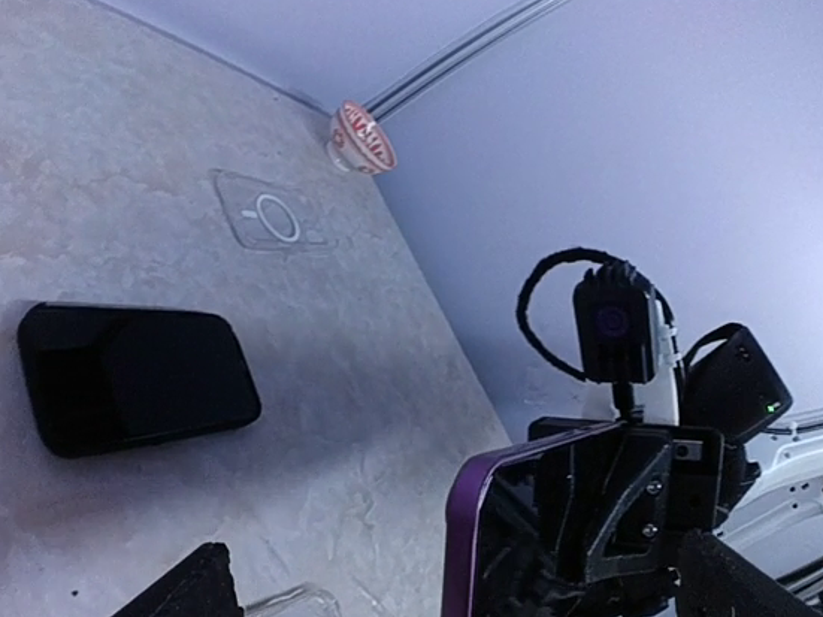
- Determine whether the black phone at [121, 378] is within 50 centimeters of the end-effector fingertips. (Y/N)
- Y.
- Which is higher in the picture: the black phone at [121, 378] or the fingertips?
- The black phone at [121, 378].
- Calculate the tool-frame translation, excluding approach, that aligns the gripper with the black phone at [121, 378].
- Left by 16.7 centimeters; down by 4.4 centimeters.
